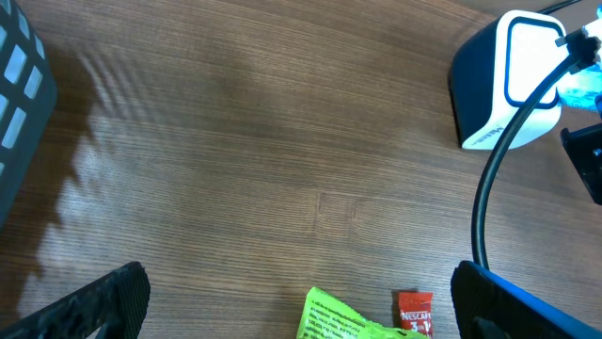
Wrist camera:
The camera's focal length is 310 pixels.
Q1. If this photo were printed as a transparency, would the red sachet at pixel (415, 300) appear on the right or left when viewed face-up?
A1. Right

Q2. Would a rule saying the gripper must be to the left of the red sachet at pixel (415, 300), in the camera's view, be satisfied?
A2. Yes

